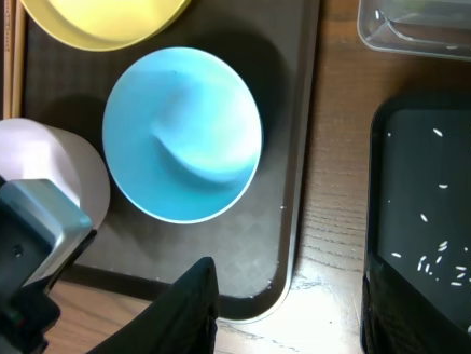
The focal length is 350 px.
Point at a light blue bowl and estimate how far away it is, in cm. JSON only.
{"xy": [182, 132], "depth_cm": 28.6}
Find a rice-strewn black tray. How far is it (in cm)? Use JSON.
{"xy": [421, 160], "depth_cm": 24.8}
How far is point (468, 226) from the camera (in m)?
0.244
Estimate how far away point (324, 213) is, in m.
0.270
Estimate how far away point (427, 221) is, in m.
0.250
